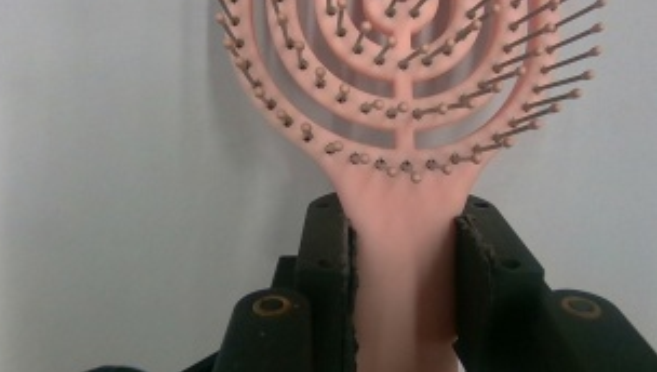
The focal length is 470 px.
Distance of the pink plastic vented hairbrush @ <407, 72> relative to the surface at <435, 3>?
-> 1.4 cm.
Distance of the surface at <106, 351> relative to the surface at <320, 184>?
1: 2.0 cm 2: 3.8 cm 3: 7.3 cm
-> 3
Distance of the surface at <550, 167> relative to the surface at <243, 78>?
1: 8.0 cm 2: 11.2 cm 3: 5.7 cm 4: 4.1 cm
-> 1
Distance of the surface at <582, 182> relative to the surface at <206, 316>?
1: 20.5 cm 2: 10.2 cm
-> 2
